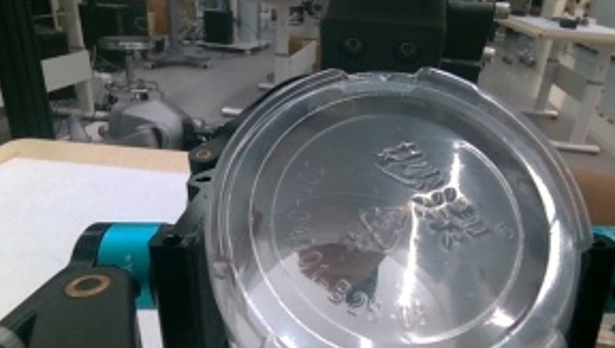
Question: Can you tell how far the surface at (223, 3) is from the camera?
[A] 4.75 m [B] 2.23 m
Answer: [A] 4.75 m

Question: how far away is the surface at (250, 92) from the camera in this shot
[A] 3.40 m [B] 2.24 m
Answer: [A] 3.40 m

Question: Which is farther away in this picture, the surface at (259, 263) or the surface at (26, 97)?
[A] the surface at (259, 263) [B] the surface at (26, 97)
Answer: [B] the surface at (26, 97)

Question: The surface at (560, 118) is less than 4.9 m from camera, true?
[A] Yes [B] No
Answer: [A] Yes

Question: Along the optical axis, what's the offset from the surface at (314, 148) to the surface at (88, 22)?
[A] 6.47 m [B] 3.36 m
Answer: [B] 3.36 m

